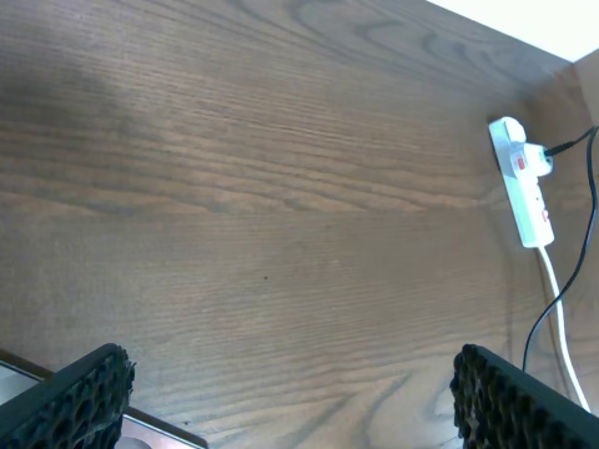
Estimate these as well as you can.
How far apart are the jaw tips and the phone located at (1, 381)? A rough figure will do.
237 millimetres.
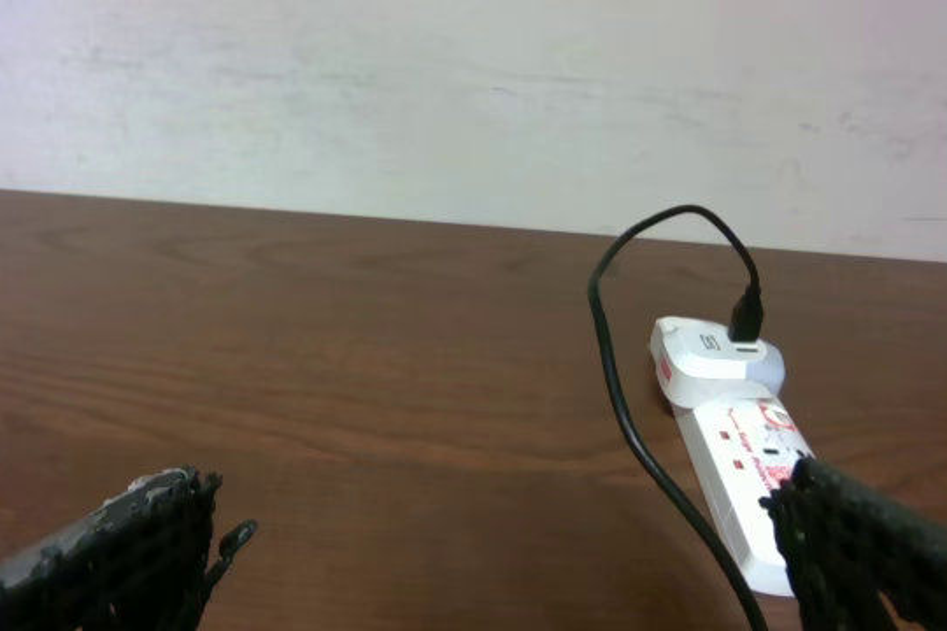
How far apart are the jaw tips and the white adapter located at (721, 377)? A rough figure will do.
272 millimetres.
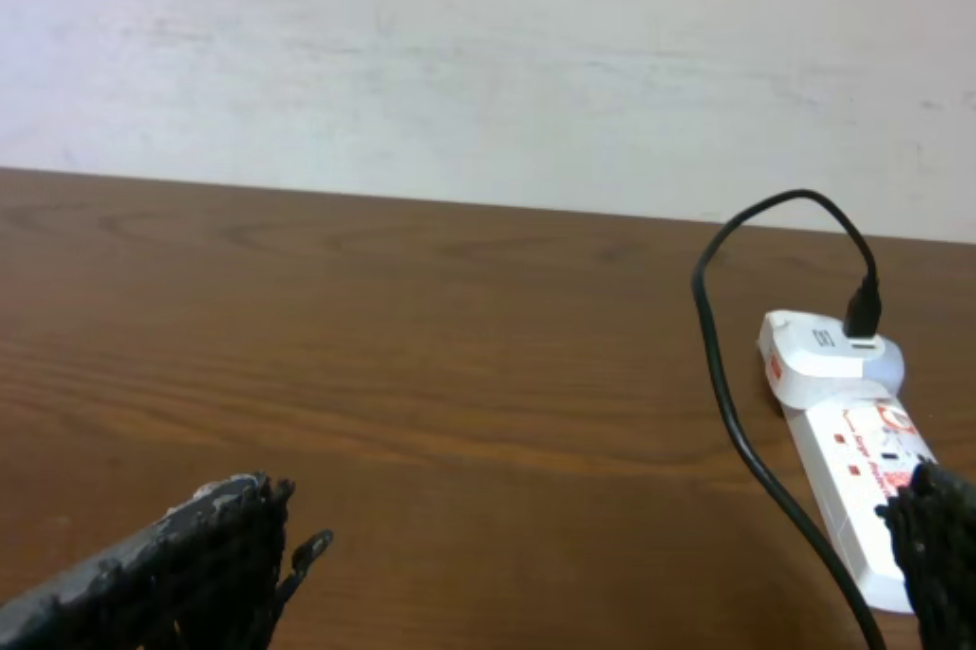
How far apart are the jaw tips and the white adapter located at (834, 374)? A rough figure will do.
271 millimetres.
